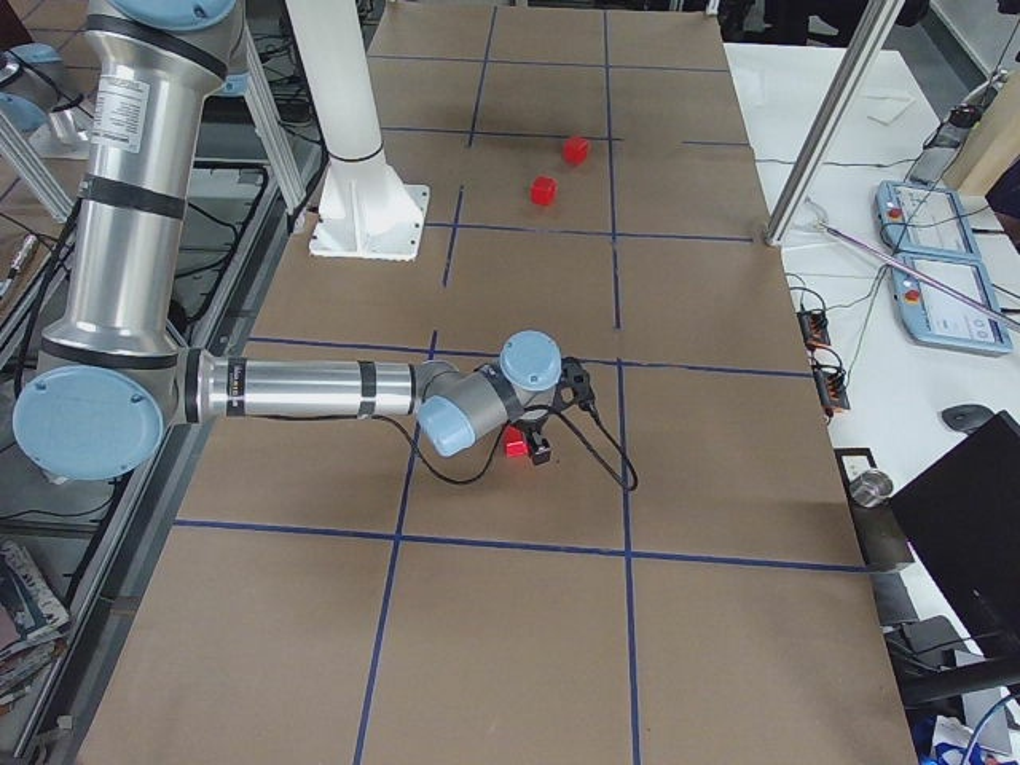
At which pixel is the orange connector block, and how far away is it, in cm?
(813, 321), 138.7 cm
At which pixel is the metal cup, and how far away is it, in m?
(870, 488), 1.087 m
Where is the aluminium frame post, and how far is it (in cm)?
(875, 26), 101.8 cm
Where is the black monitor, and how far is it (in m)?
(961, 517), 0.857 m
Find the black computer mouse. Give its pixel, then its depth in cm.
(966, 418), 125.8 cm
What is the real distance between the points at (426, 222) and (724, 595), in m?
1.061
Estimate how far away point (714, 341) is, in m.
1.274
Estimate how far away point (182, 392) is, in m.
0.701
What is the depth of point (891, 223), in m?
1.610
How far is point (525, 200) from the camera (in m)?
1.546
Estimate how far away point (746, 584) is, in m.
0.980
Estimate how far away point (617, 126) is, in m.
1.733
